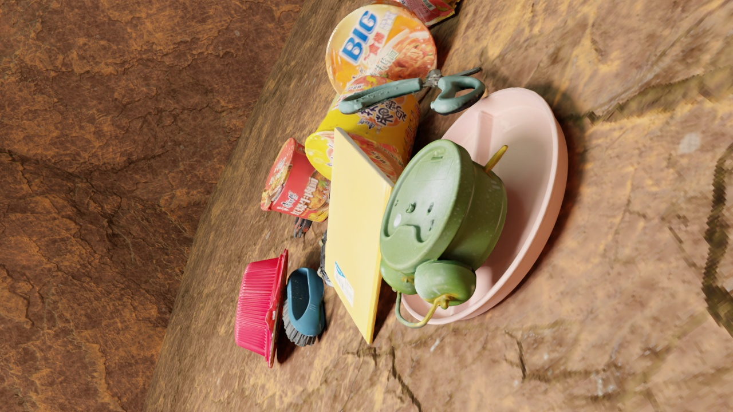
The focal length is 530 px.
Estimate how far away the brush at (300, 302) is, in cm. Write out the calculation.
Edge pixels: (302, 267), (302, 347)
Actual span parallel to the image plane ≈ 11.7 cm
Apparent span = 347 − 267 = 80 px
Distance from the camera = focal length × actual span ÷ apparent span = 530 × 11.7 ÷ 80 = 77.5 cm
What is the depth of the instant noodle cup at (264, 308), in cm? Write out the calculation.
Edge pixels: (287, 249), (269, 367)
Actual span parallel to the image plane ≈ 19.4 cm
Apparent span = √((287 − 269)² + (367 − 249)²) = 119 px
Distance from the camera = focal length × actual span ÷ apparent span = 530 × 19.4 ÷ 119 = 86.4 cm
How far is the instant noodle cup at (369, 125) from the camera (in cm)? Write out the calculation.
Edge pixels: (306, 138), (415, 138)
Actual span parallel to the image plane ≈ 14.1 cm
Apparent span = 415 − 306 = 109 px
Distance from the camera = focal length × actual span ÷ apparent span = 530 × 14.1 ÷ 109 = 68.6 cm
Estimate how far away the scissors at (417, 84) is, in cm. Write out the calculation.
Edge pixels: (339, 101), (483, 94)
Actual span parallel to the image plane ≈ 15.6 cm
Apparent span = √((483 − 339)² + (101 − 94)²) = 144 px
Distance from the camera = focal length × actual span ÷ apparent span = 530 × 15.6 ÷ 144 = 57.4 cm
